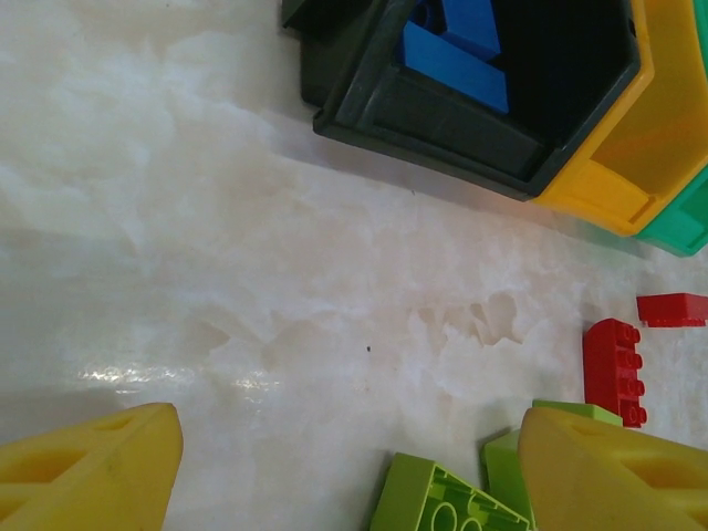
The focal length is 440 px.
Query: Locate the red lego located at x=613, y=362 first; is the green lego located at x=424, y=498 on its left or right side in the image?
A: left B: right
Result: A
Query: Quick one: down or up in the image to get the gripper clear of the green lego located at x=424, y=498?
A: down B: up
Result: B
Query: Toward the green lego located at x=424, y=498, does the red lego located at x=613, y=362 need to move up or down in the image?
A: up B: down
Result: B
